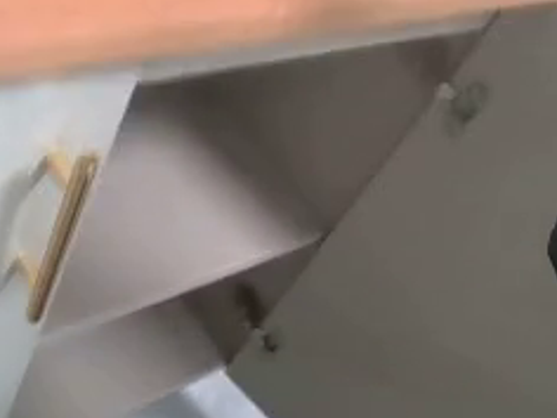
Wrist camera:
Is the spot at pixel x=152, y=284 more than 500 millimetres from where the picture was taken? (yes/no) Yes.
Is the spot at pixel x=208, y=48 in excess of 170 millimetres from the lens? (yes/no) Yes.
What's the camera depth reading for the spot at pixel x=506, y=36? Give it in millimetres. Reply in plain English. About 658 millimetres.
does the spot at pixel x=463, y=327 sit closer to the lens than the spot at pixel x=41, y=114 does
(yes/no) No.
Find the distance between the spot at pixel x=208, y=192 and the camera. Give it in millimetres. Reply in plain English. Its depth is about 824 millimetres.
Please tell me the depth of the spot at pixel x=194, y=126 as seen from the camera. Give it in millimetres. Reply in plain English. Maybe 880 millimetres.
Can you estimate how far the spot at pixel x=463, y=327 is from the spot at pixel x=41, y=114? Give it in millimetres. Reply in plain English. Somewhere around 549 millimetres.
